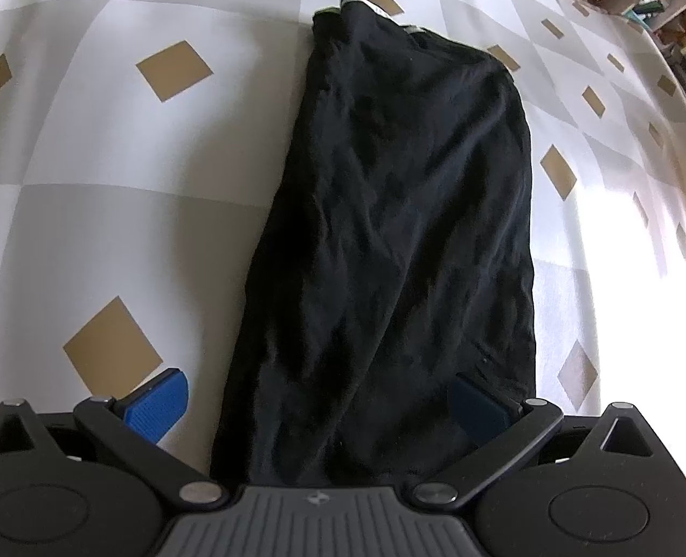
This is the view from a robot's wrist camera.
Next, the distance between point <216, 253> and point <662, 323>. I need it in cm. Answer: 48.3 centimeters
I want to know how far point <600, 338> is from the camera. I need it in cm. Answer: 31.0 centimeters
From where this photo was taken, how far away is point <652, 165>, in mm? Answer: 470 millimeters
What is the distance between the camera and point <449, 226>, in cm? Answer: 25.3 centimeters
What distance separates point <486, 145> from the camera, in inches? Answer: 10.8 inches
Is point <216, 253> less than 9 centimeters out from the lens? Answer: no
